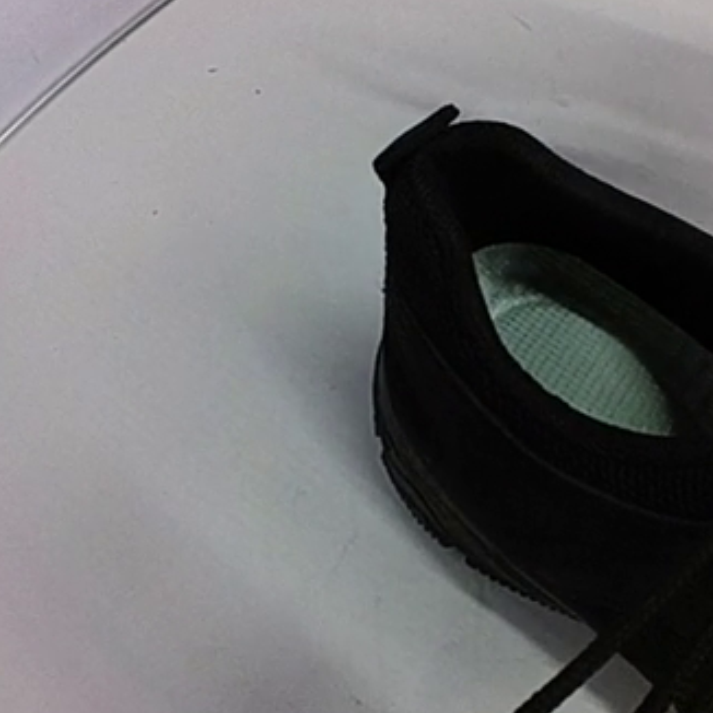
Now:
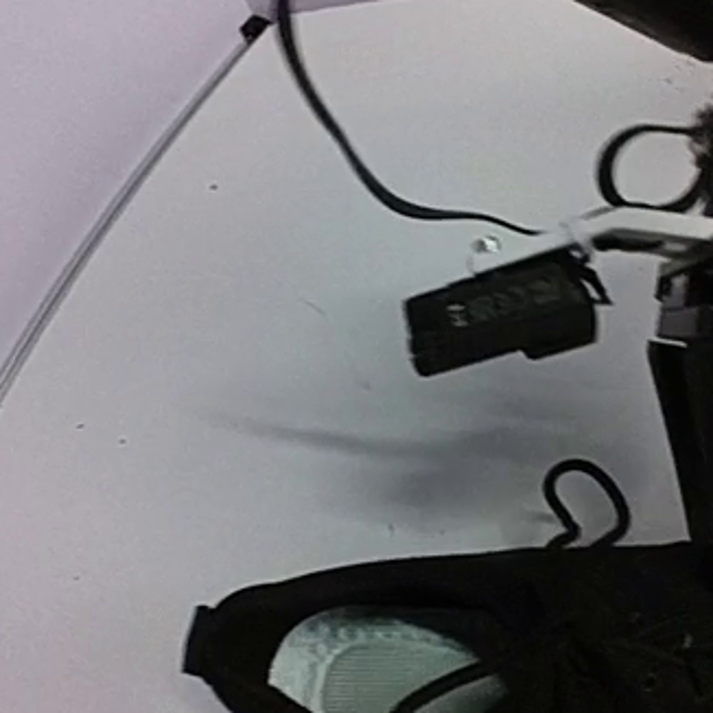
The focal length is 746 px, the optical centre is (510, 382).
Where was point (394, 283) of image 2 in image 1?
[616, 24]
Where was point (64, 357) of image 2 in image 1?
[213, 8]
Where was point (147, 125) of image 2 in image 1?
out of view
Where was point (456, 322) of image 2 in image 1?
moved
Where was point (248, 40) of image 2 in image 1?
out of view
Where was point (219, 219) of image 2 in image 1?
out of view
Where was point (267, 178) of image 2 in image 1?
out of view
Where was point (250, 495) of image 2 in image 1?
hidden
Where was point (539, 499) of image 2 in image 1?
out of view
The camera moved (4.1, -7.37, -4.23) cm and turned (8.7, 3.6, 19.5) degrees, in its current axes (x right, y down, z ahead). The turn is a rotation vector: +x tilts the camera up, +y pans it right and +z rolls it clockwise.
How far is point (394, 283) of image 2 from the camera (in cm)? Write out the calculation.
In image 1: (616, 24)
Lens distortion: too large to triangulate
Depth by eye ≈ 40.4 cm
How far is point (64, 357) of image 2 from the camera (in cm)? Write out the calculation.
In image 1: (213, 8)
Lens distortion: too large to triangulate
Depth by eye ≈ 44.2 cm
